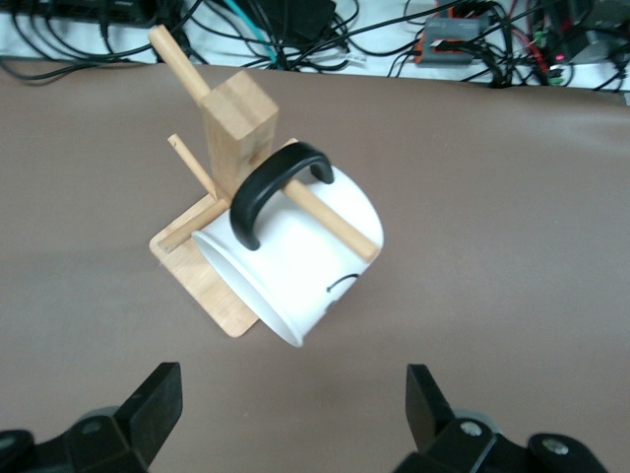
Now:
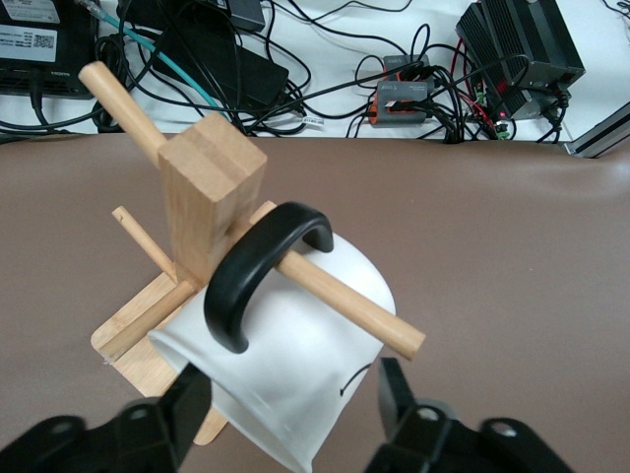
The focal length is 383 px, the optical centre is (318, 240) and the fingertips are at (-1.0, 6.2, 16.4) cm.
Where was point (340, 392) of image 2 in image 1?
[326, 289]
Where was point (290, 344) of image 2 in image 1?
[292, 249]
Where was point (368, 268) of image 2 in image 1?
[362, 200]
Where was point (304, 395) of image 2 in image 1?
[299, 286]
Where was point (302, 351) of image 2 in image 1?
[300, 255]
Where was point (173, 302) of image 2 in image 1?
[213, 213]
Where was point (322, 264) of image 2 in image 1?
[318, 192]
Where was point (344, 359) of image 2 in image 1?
[333, 266]
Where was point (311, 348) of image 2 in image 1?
[307, 254]
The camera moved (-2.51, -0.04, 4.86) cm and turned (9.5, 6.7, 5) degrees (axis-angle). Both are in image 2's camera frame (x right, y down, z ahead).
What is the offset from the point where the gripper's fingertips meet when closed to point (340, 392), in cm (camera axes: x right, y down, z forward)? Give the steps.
Same point in image 1: (326, 289)
Lens distortion: small
With the camera's turn undone = (326, 289) rotated by (-9.5, -6.7, -5) degrees = (288, 357)
Parallax in x = 288 - 340 = -52 px
Pixels from centre = 288 - 318 = -30 px
Depth = (focal length * move right - pixels from centre * move ahead) / parallax = (383 * (-2.51) - (-30) * 4.86) / (-52) = (-961.33 - (-145.8)) / (-52) = -815.53 / (-52) = 15.7 cm
Right of the camera = (x - centre x) * depth / focal length = (340 - 318) * 15.7 / 383 = 0.9 cm
Down from the camera = (y - centre y) * depth / focal length = (392 - 240) * 15.7 / 383 = 6.2 cm
Offset = (right, down, depth) - fingertips = (0.9, 6.2, 15.7) - (-1.0, 6.2, 16.4) = (1.9, 0.0, -0.7) cm
Between the fingers? yes
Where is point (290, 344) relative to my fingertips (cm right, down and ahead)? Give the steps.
Same point in image 1: (292, 249)
Lens distortion: small
With the camera's turn undone = (292, 249) rotated by (-9.5, -6.7, -5) degrees = (249, 318)
Parallax in x = 249 - 290 = -41 px
Pixels from centre = 249 - 318 = -69 px
Depth = (focal length * move right - pixels from centre * move ahead) / parallax = (383 * (-2.51) - (-69) * 4.86) / (-41) = (-961.33 - (-335.34)) / (-41) = -625.99 / (-41) = 15.3 cm
Right of the camera = (x - centre x) * depth / focal length = (290 - 318) * 15.3 / 383 = -1.1 cm
Down from the camera = (y - centre y) * depth / focal length = (344 - 240) * 15.3 / 383 = 4.2 cm
Offset = (right, down, depth) - fingertips = (-1.1, 4.2, 15.3) - (-1.0, 6.2, 16.4) = (-0.1, -2.0, -1.1) cm
Between the fingers? no
